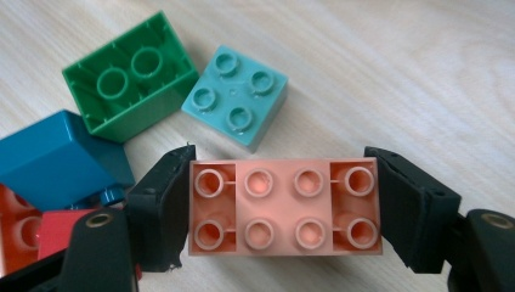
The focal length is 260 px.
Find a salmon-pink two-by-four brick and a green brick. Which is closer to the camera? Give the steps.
Salmon-pink two-by-four brick: pixel (286, 211), depth ~ 8.0 cm
Green brick: pixel (130, 76), depth ~ 10.8 cm
Compare the depths: 8.0 < 10.8
Answer: salmon-pink two-by-four brick
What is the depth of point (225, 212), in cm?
8.5
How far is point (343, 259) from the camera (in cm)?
10.6
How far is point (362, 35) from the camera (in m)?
0.12
